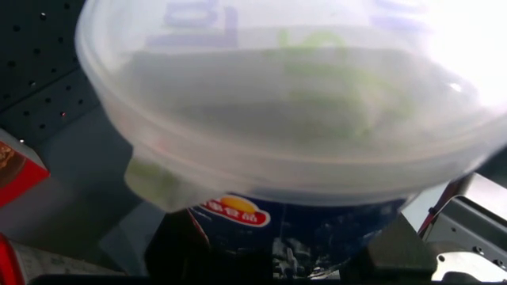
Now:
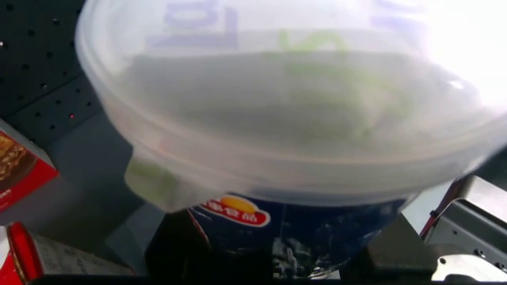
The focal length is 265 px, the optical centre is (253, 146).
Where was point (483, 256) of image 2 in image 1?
[482, 253]
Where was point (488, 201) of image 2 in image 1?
[487, 198]
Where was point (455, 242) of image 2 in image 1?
[453, 239]
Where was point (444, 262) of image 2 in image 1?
[443, 259]
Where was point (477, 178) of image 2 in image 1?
[477, 176]
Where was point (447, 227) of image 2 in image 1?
[445, 224]
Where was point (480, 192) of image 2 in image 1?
[479, 189]
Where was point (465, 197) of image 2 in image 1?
[464, 194]
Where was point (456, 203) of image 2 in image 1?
[455, 199]
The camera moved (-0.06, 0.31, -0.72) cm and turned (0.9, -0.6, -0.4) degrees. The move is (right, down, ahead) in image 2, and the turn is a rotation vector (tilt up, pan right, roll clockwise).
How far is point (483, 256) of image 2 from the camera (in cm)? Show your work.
Match in image 1: (482, 253)
Lens distortion: small
With the camera's turn undone = (482, 253) rotated by (-0.9, 0.6, 0.4) degrees = (488, 261)
Disparity in x = 488 - 483 = 5 px, too small to triangulate
Depth ≈ 36.6 cm
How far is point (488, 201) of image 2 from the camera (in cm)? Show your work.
Match in image 1: (487, 198)
Lens distortion: small
With the camera's turn undone = (487, 198) rotated by (-0.9, 0.6, 0.4) degrees = (492, 205)
Disparity in x = 492 - 488 = 4 px, too small to triangulate
Depth ≈ 38.1 cm
